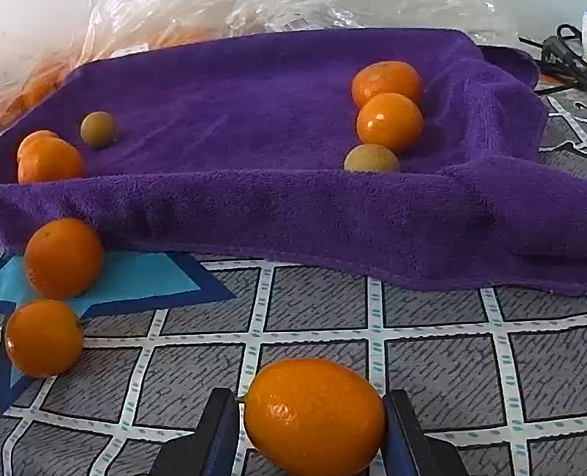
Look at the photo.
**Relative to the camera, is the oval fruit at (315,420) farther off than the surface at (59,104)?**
no

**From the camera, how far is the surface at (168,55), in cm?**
35.7

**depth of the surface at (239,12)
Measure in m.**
0.407

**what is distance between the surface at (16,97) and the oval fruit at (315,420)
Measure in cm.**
47.5

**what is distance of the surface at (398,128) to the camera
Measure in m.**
0.215

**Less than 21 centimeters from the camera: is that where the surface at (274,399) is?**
yes

